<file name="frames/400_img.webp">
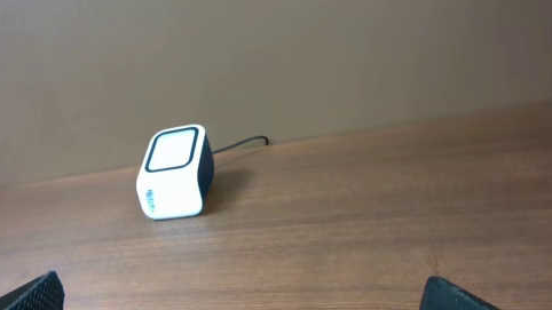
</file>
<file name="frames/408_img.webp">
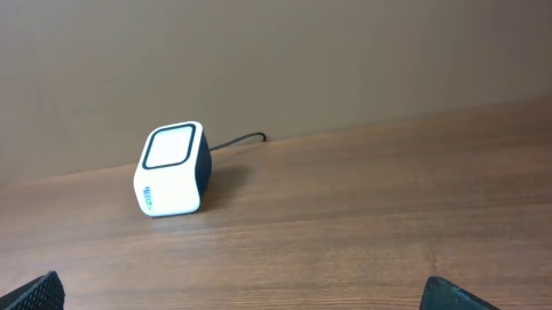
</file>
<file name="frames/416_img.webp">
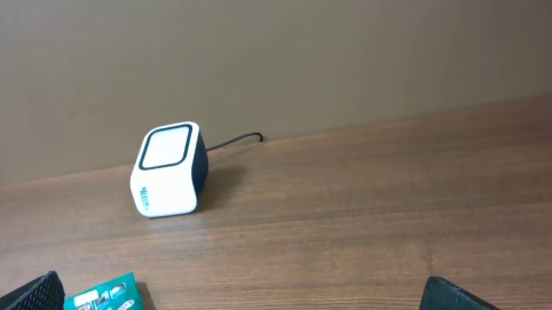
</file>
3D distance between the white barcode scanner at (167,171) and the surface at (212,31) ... 9.0 inches
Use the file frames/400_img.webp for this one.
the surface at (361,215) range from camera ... 16.7 inches
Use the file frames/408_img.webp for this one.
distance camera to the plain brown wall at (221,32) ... 22.0 inches
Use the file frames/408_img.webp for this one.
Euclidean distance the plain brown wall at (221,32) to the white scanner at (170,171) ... 9.1 inches
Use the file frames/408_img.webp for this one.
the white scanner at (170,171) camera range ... 18.6 inches
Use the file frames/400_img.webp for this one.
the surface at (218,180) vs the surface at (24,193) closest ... the surface at (218,180)
